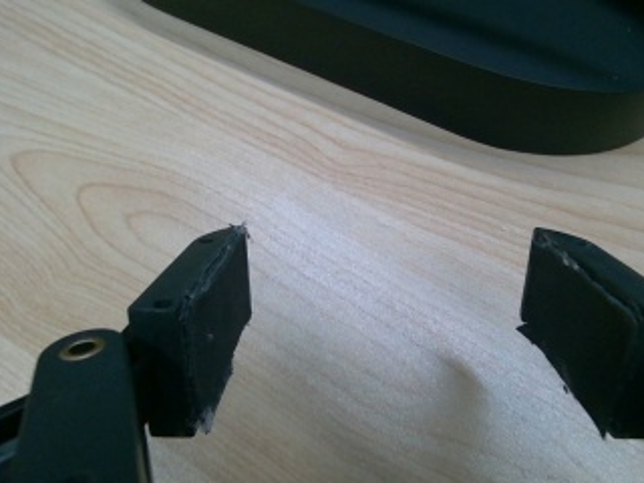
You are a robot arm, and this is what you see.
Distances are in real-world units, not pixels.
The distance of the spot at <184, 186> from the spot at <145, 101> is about 4.7cm.
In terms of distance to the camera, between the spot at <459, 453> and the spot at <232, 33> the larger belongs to the spot at <232, 33>.
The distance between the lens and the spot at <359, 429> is 10.8cm.
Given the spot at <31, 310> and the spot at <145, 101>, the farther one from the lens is the spot at <145, 101>.
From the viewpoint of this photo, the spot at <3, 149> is 15.9cm away.
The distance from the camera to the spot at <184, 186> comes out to 15.0cm.
